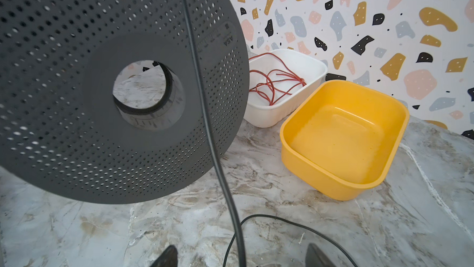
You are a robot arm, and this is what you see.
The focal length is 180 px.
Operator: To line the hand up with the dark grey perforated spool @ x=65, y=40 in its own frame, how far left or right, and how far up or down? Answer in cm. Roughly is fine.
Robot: You'd move 10 cm left and 9 cm up.
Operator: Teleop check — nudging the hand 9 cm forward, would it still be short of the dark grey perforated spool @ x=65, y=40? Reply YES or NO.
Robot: NO
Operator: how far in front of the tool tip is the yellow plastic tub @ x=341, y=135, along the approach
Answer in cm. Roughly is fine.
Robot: The yellow plastic tub @ x=341, y=135 is 29 cm ahead.
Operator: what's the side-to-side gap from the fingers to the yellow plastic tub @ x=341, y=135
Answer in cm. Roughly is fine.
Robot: 21 cm right, more or less.
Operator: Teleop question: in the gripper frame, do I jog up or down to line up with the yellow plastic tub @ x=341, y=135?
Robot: You'd move down.
